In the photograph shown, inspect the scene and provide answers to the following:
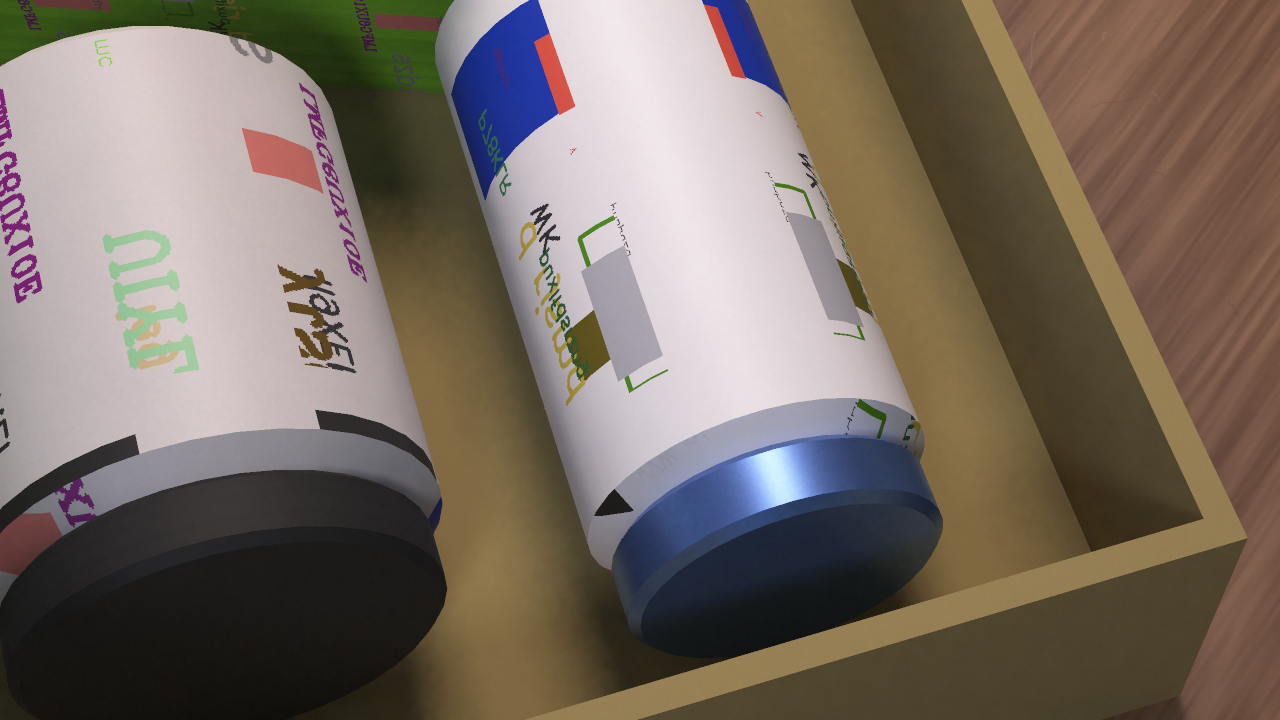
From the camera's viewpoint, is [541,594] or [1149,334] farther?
[541,594]

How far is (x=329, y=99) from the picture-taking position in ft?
1.811

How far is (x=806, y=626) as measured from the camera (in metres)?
0.469

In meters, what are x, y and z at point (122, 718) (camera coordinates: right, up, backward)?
(-0.099, -0.069, -0.447)

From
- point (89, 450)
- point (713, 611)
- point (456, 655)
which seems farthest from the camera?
point (456, 655)

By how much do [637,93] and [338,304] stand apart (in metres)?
0.075

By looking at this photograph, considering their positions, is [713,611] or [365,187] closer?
[713,611]

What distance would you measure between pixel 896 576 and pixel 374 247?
0.148 metres

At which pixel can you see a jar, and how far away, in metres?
[689,317], 0.439 metres

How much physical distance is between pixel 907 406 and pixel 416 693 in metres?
0.117

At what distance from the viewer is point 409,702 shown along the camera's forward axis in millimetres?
476

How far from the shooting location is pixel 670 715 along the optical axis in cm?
39.9

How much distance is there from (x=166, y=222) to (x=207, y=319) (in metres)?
0.023

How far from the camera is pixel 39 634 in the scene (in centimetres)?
40.9

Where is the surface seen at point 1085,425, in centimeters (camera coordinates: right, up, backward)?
(8.9, -1.3, -46.5)

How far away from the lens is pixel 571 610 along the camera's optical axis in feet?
1.591

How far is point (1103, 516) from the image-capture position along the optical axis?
1.544ft

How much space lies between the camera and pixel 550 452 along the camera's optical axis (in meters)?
0.503
